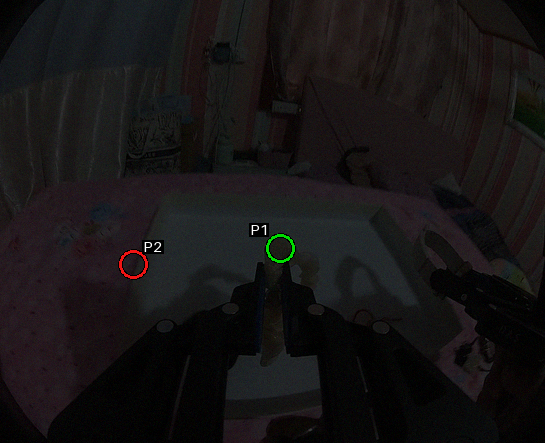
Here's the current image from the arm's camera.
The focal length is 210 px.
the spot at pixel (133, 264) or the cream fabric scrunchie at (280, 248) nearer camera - the cream fabric scrunchie at (280, 248)
